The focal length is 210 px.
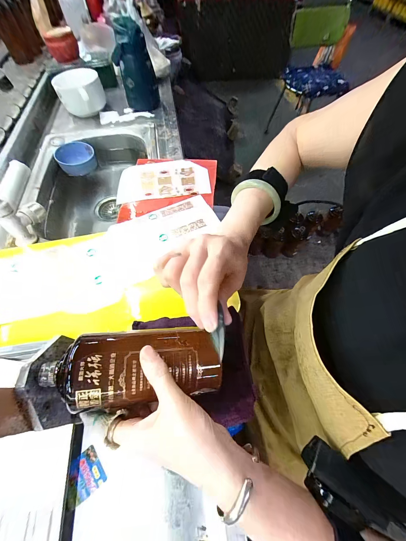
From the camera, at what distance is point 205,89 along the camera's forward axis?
2.142 m

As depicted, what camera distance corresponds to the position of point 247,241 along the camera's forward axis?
27.3 cm

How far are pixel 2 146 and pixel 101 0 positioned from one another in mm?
1079

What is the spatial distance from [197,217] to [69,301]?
29.9 centimetres

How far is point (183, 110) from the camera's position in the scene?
65.68 inches

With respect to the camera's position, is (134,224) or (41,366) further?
(134,224)

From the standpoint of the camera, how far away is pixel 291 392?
341mm

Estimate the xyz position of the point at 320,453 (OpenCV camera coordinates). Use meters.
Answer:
(0.118, 0.182, 0.211)

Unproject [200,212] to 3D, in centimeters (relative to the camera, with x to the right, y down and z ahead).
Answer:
(-0.5, -12.9, 47.3)

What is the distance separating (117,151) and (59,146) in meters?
0.168

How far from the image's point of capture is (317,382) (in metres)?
0.201

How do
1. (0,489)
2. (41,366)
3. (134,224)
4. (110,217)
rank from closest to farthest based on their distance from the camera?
(41,366)
(0,489)
(134,224)
(110,217)

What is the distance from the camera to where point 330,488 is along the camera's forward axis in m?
0.198

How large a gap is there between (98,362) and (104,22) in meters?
1.438

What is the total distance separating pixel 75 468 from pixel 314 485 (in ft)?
0.950

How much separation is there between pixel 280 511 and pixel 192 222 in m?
0.426

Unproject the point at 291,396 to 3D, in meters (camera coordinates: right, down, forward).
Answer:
(0.142, 0.203, 0.340)

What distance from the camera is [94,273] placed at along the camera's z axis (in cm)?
41.1

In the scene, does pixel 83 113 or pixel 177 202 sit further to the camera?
pixel 83 113

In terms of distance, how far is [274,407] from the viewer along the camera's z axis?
0.383 metres

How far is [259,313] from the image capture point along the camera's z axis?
0.477 meters

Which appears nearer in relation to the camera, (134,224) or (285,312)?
(285,312)

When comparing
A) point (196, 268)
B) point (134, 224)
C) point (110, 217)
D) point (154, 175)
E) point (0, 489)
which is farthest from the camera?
point (110, 217)
